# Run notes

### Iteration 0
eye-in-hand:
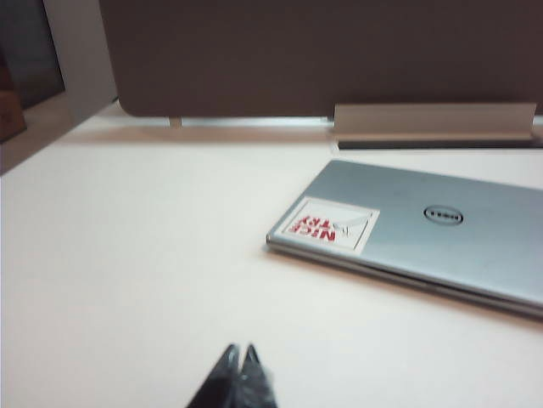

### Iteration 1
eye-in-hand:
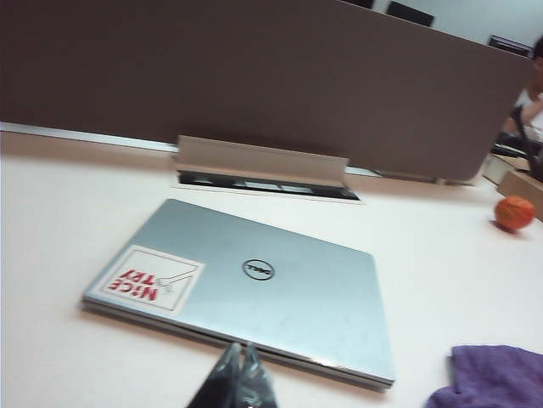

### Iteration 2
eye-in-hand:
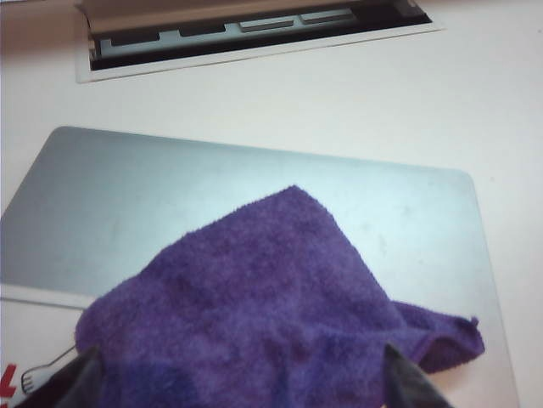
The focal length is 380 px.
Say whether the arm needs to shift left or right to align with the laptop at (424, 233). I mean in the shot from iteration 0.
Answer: Right.
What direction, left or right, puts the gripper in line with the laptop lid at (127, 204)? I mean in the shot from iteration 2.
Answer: Left.
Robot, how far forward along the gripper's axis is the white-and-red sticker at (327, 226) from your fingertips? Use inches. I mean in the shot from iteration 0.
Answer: Approx. 11.2 inches.
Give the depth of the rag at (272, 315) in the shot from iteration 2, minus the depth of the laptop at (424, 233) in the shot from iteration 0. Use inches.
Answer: -8.5 inches.
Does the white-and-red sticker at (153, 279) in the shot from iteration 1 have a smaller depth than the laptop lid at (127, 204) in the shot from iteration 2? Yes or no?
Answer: No.
